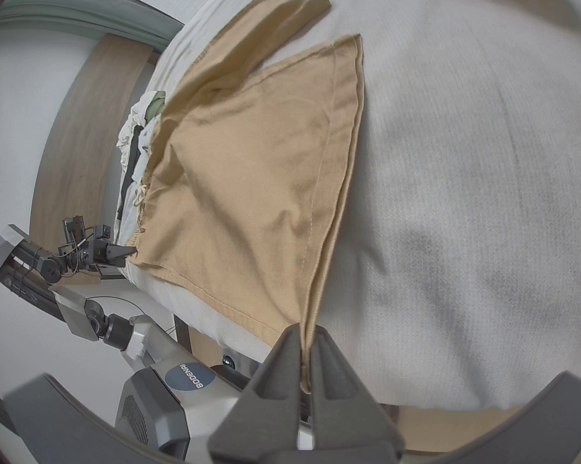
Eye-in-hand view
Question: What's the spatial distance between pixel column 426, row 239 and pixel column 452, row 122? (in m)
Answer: About 0.071 metres

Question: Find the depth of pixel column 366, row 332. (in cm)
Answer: About 10.8 centimetres

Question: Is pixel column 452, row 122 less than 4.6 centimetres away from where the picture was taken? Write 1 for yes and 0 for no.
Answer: 0

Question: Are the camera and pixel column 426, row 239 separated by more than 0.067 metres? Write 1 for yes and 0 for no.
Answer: 1

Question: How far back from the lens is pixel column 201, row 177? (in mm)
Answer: About 182 millimetres

